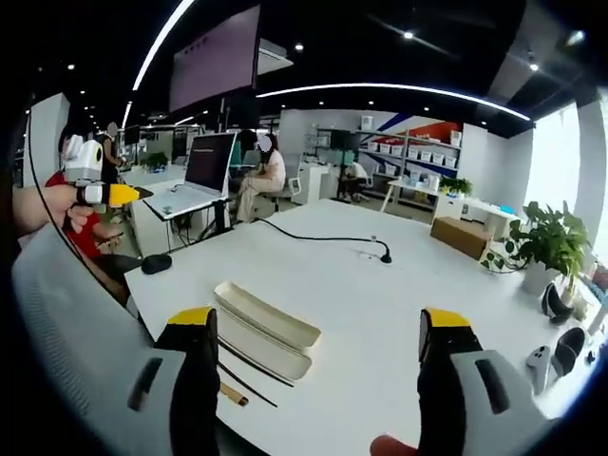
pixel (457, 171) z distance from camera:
3.998 m
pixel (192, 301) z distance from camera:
0.351 m
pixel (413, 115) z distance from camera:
4.584 m
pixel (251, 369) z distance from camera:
0.240 m
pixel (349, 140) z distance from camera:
3.925 m
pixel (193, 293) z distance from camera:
0.378 m
